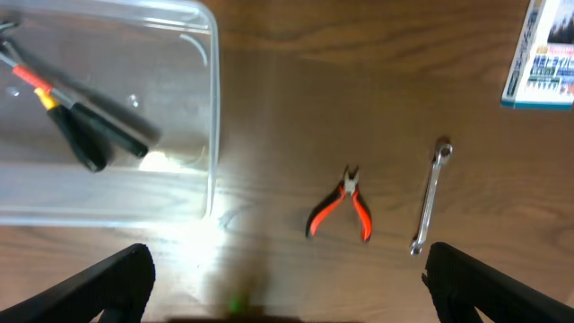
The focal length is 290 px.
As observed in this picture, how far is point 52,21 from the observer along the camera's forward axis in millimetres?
283

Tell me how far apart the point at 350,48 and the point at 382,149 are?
5.01 inches

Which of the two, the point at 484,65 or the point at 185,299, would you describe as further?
the point at 185,299

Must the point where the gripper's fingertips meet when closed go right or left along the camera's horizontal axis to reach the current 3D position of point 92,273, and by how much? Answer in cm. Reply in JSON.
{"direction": "left", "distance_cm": 4.7}

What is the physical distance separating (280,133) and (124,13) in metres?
0.20

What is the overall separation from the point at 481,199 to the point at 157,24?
45.6 centimetres

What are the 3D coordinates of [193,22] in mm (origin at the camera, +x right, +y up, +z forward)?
(-93, 140, 296)

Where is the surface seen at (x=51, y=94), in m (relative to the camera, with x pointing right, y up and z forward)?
(-0.242, 0.068, 0.299)

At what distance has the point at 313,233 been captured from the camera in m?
0.38

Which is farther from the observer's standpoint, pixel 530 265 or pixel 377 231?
pixel 530 265

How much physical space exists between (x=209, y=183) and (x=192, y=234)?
0.08 m

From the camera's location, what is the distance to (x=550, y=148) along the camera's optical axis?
38.1 cm

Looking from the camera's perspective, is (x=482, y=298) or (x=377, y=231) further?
(x=377, y=231)

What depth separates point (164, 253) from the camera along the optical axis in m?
0.38

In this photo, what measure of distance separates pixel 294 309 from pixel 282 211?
0.17 metres

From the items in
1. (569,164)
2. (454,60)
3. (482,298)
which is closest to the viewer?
(482,298)

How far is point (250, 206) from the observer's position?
0.37 m

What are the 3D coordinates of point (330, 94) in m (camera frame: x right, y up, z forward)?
(0.053, 0.075, 0.333)

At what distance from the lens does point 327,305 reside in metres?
0.43

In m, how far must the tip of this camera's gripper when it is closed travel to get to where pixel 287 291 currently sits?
0.36

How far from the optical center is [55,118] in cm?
29.5

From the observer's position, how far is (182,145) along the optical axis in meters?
0.34

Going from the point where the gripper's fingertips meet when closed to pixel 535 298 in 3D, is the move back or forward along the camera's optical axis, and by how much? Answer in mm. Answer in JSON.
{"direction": "back", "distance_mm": 35}

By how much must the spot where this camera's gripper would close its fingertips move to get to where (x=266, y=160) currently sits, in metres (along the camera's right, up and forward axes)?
(-0.021, 0.035, 0.256)

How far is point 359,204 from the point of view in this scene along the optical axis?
370mm

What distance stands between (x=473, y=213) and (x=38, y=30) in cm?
56.0

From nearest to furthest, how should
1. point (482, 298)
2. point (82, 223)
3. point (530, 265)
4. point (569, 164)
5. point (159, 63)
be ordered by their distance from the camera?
1. point (482, 298)
2. point (159, 63)
3. point (82, 223)
4. point (569, 164)
5. point (530, 265)
